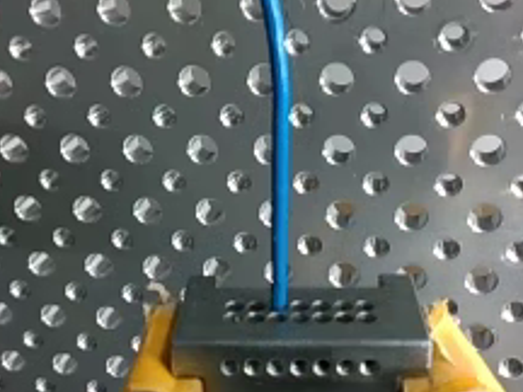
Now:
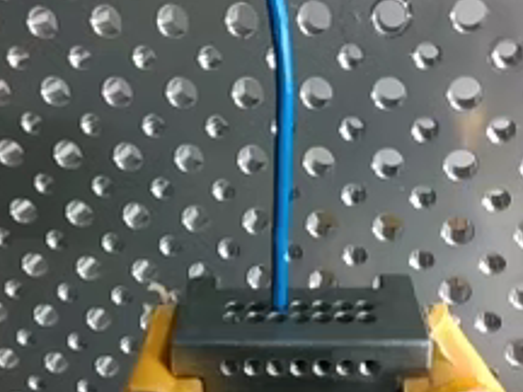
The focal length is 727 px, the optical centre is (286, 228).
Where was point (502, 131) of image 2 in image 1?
[452, 116]
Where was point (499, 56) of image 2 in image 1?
[446, 39]
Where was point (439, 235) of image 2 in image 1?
[393, 222]
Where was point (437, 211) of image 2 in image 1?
[389, 198]
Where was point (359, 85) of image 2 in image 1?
[307, 72]
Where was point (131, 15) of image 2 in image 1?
[72, 3]
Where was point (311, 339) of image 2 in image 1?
moved
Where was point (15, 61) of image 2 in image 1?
out of view
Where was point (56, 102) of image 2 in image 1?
[0, 95]
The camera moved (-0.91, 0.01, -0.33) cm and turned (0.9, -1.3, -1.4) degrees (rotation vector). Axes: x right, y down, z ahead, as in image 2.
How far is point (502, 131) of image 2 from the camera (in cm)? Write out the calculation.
Match in image 1: (452, 116)
Lens distortion: small
With the camera's turn undone = (452, 116) rotated by (-0.9, 1.3, 1.4) degrees = (472, 131)
Disparity in x = 472 - 502 = -30 px
Pixels from centre = 472 - 286 = 186 px
Depth = (focal length * move right - pixels from centre * move ahead) / disparity = (727 * (-0.91) - 186 * (-0.33)) / (-30) = (-661.57 - (-61.38)) / (-30) = -600.19 / (-30) = 20.0 cm
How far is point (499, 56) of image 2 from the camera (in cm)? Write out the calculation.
Match in image 1: (446, 39)
Lens distortion: small
With the camera's turn undone = (446, 39) rotated by (-0.9, 1.3, 1.4) degrees = (467, 54)
Disparity in x = 467 - 499 = -32 px
Pixels from centre = 467 - 286 = 181 px
Depth = (focal length * move right - pixels from centre * move ahead) / disparity = (727 * (-0.91) - 181 * (-0.33)) / (-32) = (-661.57 - (-59.73)) / (-32) = -601.84 / (-32) = 18.8 cm
